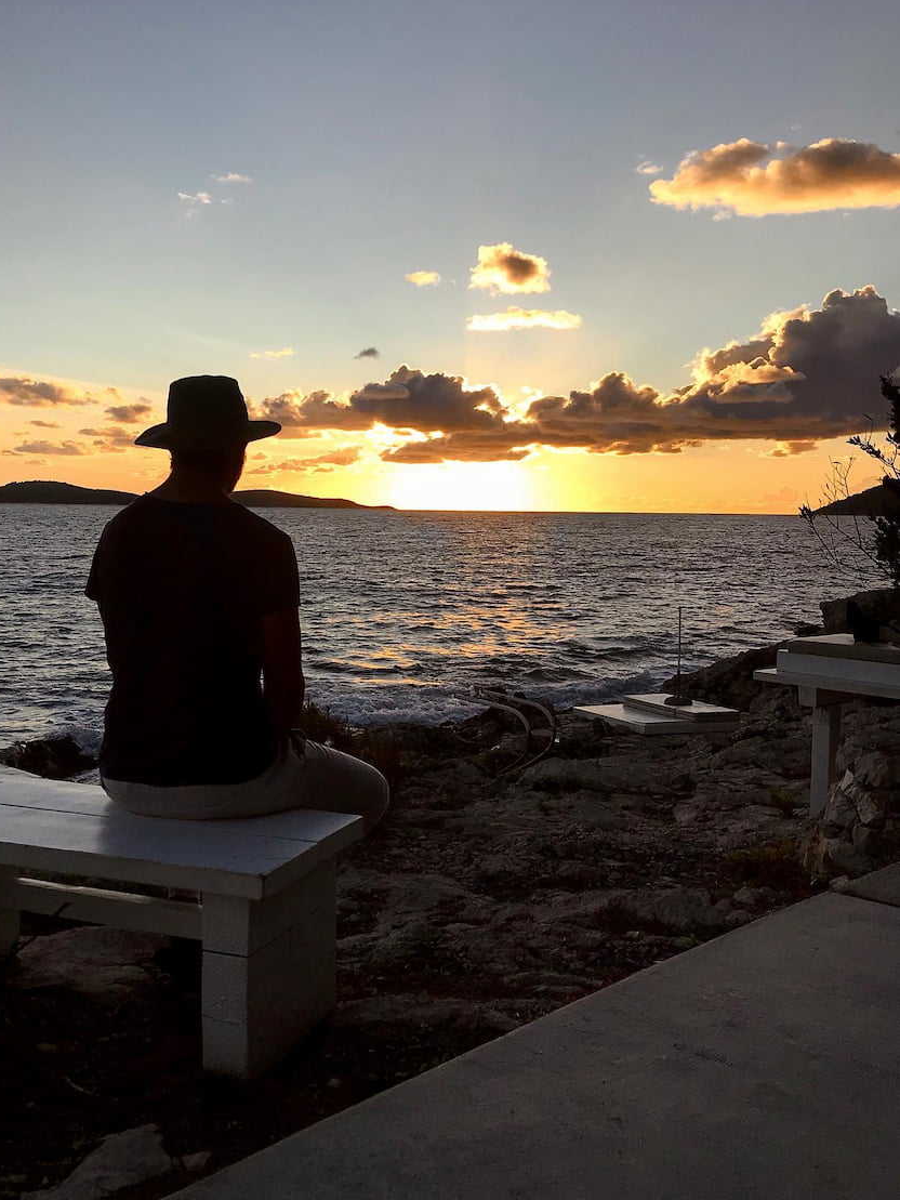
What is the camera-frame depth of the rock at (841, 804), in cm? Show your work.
Edge pixels: (840, 785), (840, 828)
Physical size across the view: about 19.6 cm
Apparent size = 828 - 785 = 43 px
Focal length: about 1010 px
Depth = focal length * physical size / apparent size = 1010 * 19.6 / 43 = 460.4 cm
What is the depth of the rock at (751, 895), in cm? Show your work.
Edge pixels: (734, 895), (774, 899)
Physical size across the view: about 18.4 cm
Apparent size = sqrt((774 - 734)^2 + (899 - 895)^2) = 40 px
Depth = focal length * physical size / apparent size = 1010 * 18.4 / 40 = 464.6 cm
